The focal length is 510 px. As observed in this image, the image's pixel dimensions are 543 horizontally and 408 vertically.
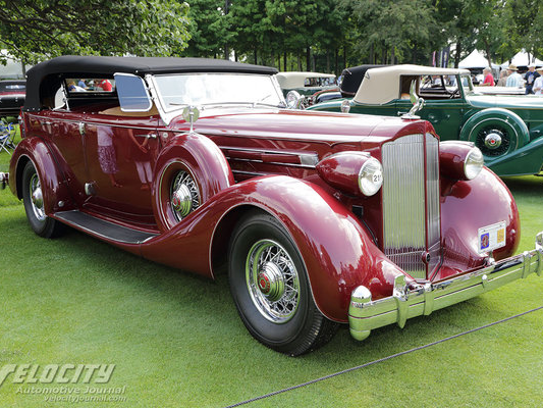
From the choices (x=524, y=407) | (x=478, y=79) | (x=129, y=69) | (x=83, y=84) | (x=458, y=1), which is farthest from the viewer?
(x=458, y=1)

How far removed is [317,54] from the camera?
2003 inches

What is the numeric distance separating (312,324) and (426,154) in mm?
1355

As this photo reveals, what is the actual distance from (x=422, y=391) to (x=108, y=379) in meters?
1.74

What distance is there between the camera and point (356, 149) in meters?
3.29

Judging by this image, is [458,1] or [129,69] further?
[458,1]

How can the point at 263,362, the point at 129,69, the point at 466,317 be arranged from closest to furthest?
the point at 263,362 < the point at 466,317 < the point at 129,69

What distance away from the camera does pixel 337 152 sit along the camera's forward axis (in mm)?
3385

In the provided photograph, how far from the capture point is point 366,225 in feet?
10.9

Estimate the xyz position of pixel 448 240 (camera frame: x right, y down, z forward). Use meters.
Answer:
(1.24, 0.25, 3.60)

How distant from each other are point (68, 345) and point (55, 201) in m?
2.40

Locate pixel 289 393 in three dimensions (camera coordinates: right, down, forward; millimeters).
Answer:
(98, 1013, 2751)

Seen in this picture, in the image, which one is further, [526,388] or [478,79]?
[478,79]

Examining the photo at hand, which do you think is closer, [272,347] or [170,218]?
[272,347]

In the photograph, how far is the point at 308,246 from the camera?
2807 millimetres

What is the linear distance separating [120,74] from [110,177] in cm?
102

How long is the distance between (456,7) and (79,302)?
33580 millimetres

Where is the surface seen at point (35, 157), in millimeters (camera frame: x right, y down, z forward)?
(-2522, -494, 5450)

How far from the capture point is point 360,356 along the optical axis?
10.3ft

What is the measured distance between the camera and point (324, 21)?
32375 millimetres

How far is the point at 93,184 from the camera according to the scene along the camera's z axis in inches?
208

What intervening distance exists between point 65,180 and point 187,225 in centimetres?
252

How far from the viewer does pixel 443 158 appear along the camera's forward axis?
376cm
